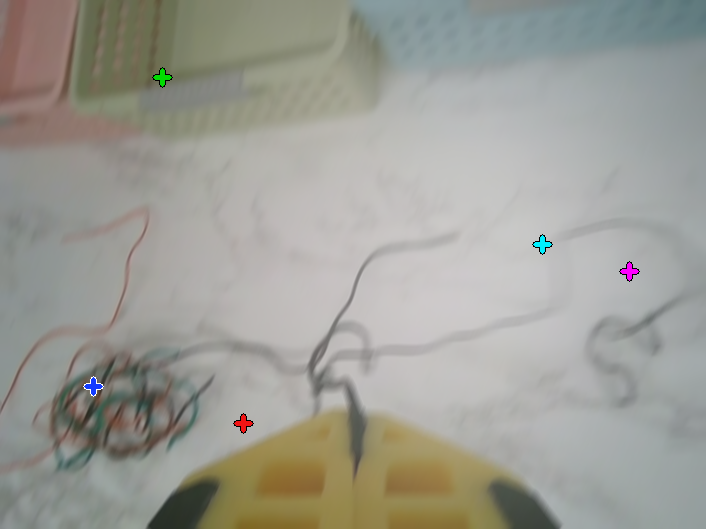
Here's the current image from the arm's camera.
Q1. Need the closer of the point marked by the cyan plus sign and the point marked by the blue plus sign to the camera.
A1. Going with the point marked by the cyan plus sign.

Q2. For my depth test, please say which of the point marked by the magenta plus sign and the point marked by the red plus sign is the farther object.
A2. The farther one is the point marked by the red plus sign.

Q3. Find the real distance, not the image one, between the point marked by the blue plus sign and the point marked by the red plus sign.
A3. Just about 140 millimetres.

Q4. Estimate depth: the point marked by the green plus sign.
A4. It's about 374 millimetres away.

